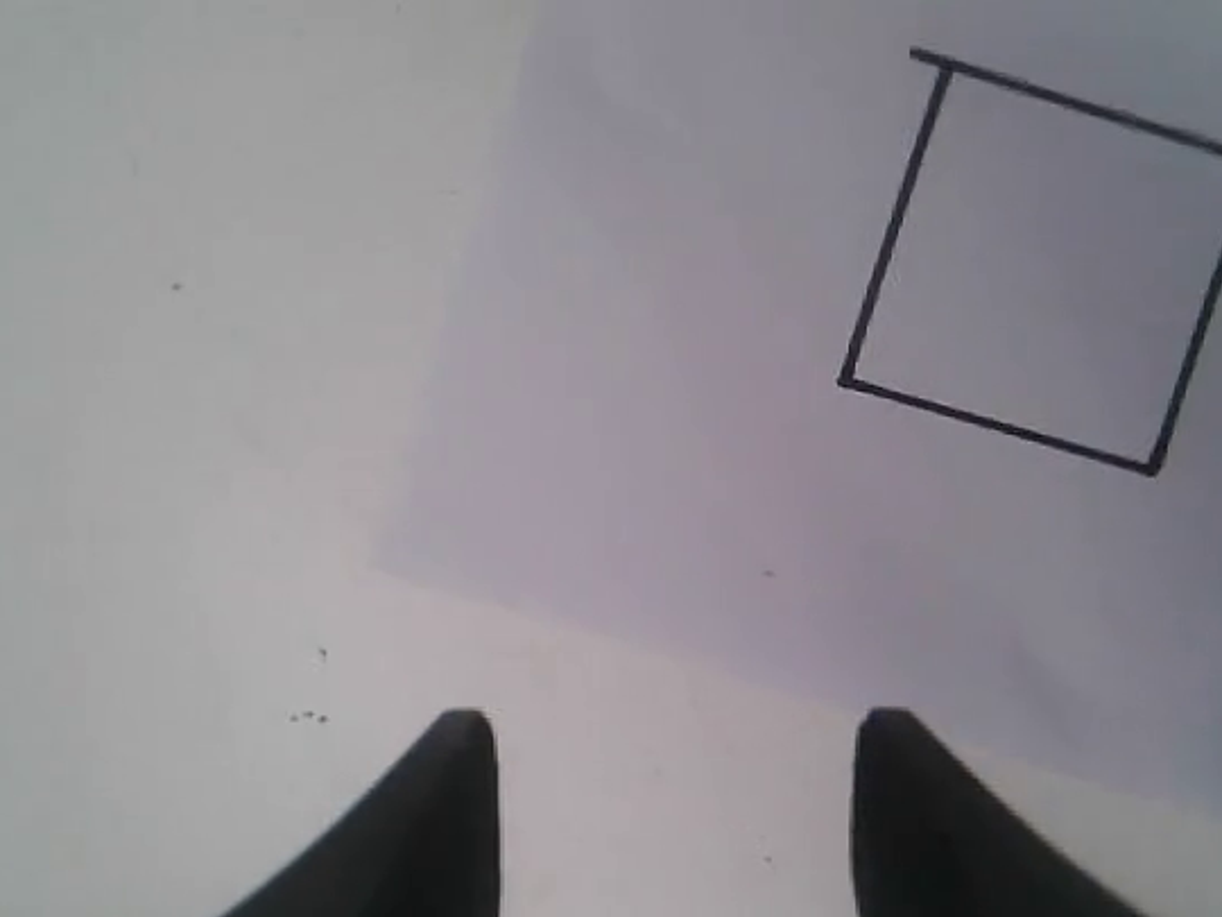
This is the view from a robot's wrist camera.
**Do you know how wide the drawn square is (mm)? Tell me briefly.**
Somewhere near 81 mm.

**depth of the drawn square
Give it in mm. Tell me briefly.**
Depth: 273 mm.

